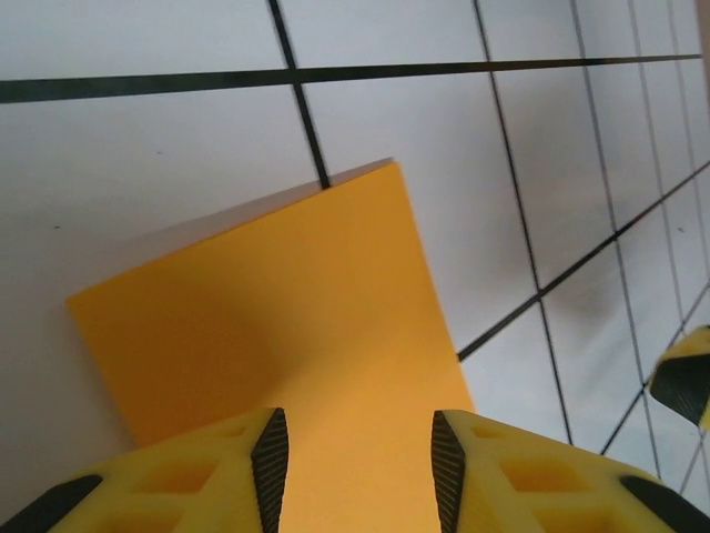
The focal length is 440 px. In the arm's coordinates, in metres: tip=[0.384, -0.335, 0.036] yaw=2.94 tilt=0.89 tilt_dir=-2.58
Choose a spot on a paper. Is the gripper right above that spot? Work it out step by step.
Paper: at (288, 333)
Where the gripper would land: (295, 410)
Gap right in the image ≈ -0.002 m
Gap up in the image ≈ 0.020 m
Image right, in the arm's axes = (cos(yaw), sin(yaw)) = (cos(2.94), sin(2.94)) = (-0.980, 0.200)
Image up, in the arm's axes = (-sin(yaw), cos(yaw)) = (-0.200, -0.980)
Move = gap right × image right + gap up × image up = -0.002 × (-0.980, 0.200) + 0.020 × (-0.200, -0.980) = (-0.002, -0.020) m
Target = tip + move = (0.384, -0.335) + (-0.002, -0.020) = (0.382, -0.355) m
Distance to move = √((-0.002)² + (-0.020)²) = 0.02010 m
Lined up (within 0.02 m)? 0.02010 ≥ 0.02, so no
